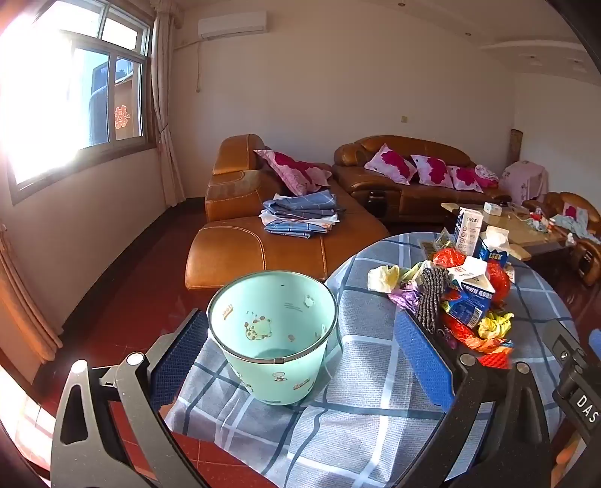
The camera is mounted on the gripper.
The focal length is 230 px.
point <351, 79> camera depth = 2.20 meters
point-to-point distance point <215, 187>–point <351, 79> = 2.20 meters
range to point <131, 193> = 1.63 meters
point <157, 118> or point <215, 187> in front = point <215, 187>
point <437, 70> vs point <435, 353> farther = point <437, 70>
